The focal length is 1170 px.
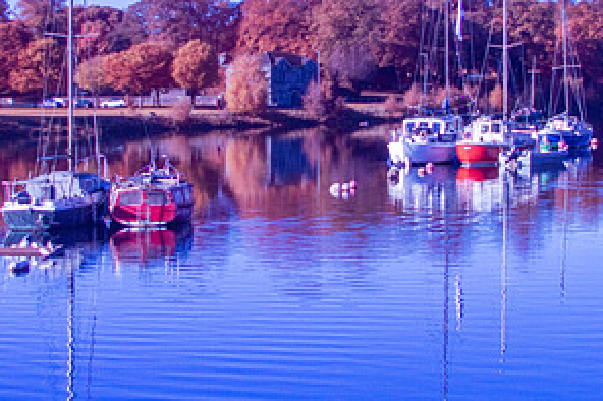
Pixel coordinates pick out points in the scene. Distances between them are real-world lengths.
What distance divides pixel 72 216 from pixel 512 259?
1319 cm

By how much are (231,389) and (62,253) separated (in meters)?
15.9

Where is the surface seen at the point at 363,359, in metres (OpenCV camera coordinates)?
(1.02, 2.61, 19.11)

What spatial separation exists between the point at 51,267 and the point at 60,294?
381 cm

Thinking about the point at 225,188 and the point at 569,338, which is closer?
the point at 569,338

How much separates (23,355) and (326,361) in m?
5.28

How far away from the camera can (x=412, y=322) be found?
2200 centimetres

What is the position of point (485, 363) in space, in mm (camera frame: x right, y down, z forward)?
(3000, 2652, 18831)

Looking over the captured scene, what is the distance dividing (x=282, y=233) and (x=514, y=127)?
4221cm

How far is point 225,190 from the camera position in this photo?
49.4 metres

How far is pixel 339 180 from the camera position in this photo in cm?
5374

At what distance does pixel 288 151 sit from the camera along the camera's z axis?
2898 inches

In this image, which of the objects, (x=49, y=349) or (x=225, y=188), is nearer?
(x=49, y=349)

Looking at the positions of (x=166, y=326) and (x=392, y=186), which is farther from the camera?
(x=392, y=186)

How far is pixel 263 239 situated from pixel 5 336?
1335 cm

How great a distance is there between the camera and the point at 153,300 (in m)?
24.9

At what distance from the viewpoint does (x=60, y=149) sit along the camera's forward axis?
7719cm

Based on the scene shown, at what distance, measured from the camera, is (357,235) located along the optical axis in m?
34.8

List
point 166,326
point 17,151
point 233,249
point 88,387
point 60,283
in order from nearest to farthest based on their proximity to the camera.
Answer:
point 88,387 < point 166,326 < point 60,283 < point 233,249 < point 17,151

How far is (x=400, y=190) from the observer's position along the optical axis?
49.0 m

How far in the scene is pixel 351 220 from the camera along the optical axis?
38.5 meters

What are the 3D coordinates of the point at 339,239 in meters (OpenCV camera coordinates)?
(1.11, 1.13, 33.97)

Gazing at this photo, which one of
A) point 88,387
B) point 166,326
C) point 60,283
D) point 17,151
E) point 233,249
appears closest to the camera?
point 88,387
